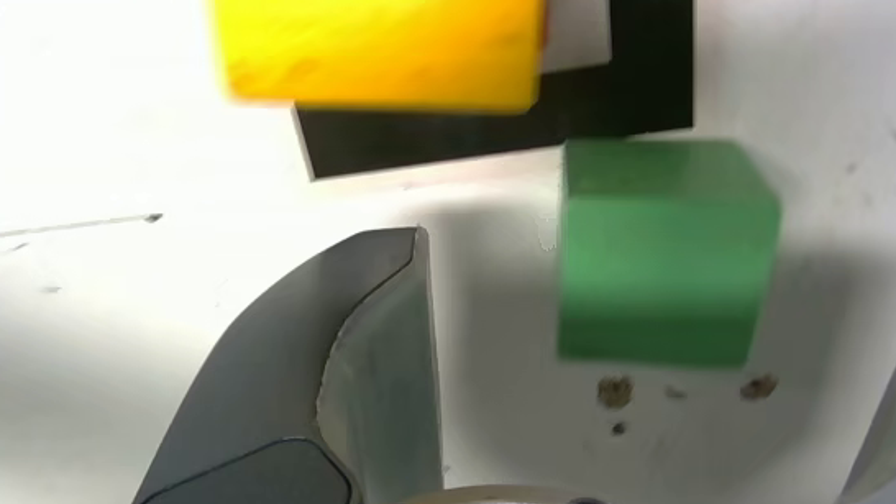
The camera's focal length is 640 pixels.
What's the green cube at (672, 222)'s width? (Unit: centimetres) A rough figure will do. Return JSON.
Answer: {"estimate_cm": 4}
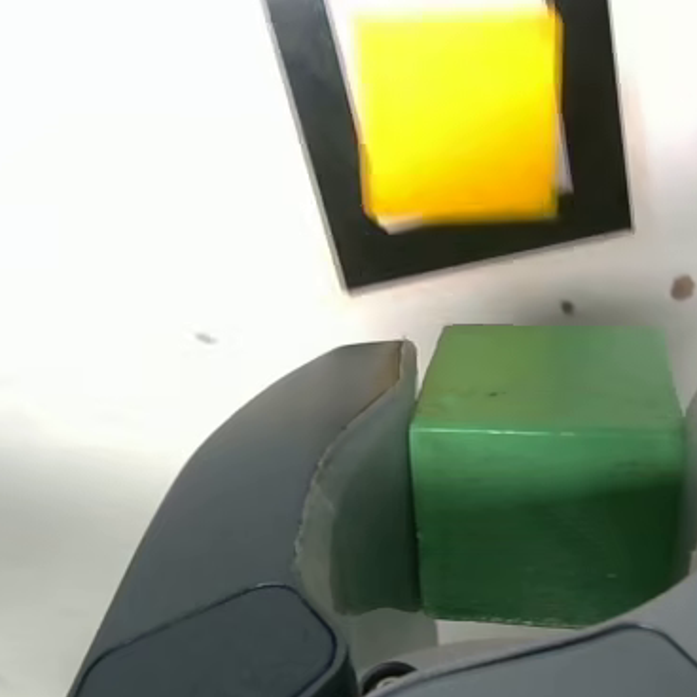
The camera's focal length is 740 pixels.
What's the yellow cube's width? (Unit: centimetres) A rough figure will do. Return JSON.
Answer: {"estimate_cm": 4}
